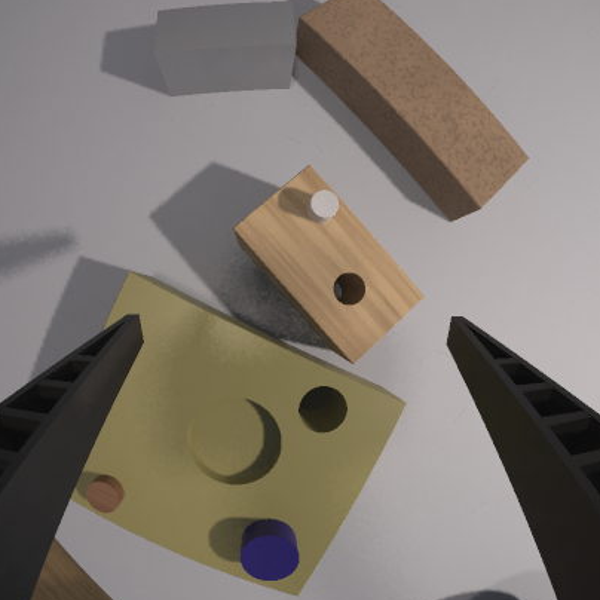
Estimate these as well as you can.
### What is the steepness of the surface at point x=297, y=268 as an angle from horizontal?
About 0 deg.

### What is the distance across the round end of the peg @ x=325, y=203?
About 1.3 cm.

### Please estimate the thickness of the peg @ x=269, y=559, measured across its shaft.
About 3.1 cm.

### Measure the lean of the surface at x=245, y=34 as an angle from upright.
About 90 deg.

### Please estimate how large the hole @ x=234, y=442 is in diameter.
About 5.0 cm.

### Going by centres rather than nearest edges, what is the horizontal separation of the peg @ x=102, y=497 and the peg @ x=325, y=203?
About 19.1 cm.

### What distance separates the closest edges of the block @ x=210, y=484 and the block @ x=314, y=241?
About 0.8 cm.

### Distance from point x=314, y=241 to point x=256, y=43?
About 12.1 cm.

